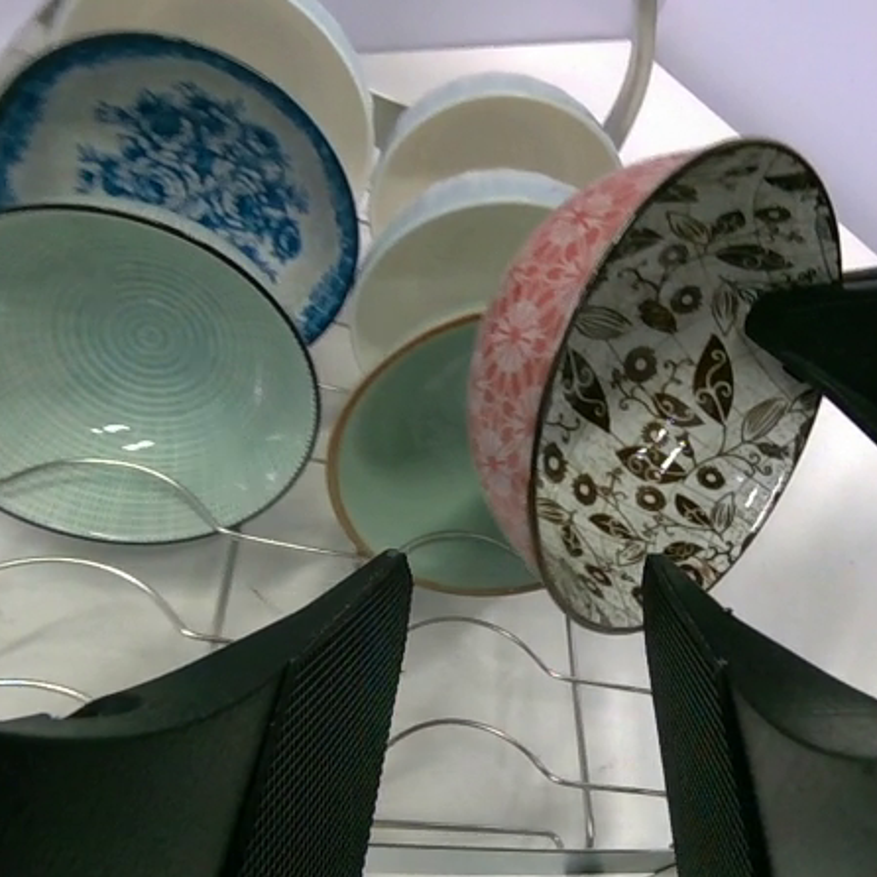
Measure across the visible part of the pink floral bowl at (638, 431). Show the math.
Actual size ≈ 10.4 cm
Opposite edges: (604, 630), (681, 155)
Size in pixels = sqrt((681 - 604)^2 + (630 - 155)^2) = 481 px
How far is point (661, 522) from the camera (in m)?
0.22
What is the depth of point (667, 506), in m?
0.22
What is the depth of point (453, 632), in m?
0.33
